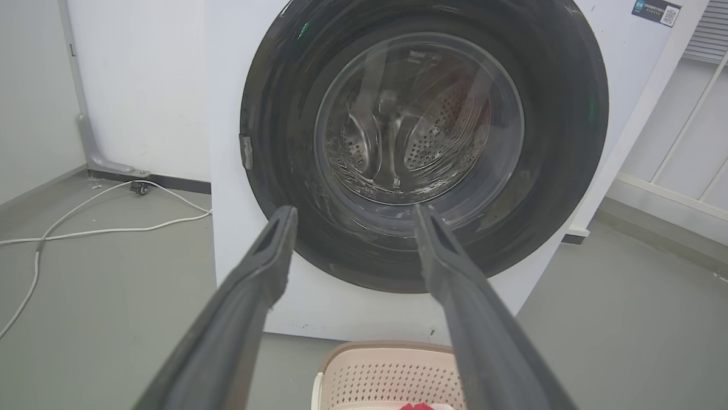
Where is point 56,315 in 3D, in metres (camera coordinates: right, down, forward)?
(-0.665, 0.240, 0.614)

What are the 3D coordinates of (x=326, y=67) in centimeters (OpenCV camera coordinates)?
(-4.8, -17.9, 38.2)

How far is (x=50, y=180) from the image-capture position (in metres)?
0.887

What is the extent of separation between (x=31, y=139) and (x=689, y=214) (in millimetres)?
2537

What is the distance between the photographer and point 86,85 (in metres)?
0.923

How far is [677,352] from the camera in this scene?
0.811m

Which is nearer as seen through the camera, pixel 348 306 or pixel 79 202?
pixel 348 306

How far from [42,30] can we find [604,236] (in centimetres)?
221.3

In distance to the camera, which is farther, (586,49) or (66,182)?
(66,182)

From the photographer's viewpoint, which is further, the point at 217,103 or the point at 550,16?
the point at 217,103

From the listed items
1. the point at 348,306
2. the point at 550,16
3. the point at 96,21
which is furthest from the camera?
the point at 96,21

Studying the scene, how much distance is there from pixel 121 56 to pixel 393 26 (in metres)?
0.983

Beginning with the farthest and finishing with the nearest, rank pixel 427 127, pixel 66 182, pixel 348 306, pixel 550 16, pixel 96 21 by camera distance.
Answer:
pixel 66 182 → pixel 96 21 → pixel 348 306 → pixel 427 127 → pixel 550 16

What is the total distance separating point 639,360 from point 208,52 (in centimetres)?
118.6

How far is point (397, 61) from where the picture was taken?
0.403m

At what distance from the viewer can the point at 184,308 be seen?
27.12 inches

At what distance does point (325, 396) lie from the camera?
49.7 centimetres

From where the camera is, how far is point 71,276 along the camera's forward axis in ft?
2.314

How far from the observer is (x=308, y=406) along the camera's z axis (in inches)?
21.78

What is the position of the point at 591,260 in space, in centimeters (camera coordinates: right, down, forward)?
(90.6, 22.1, 117.7)

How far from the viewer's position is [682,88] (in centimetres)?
125.2

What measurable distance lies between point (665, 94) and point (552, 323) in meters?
1.297

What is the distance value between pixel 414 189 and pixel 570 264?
3.084ft
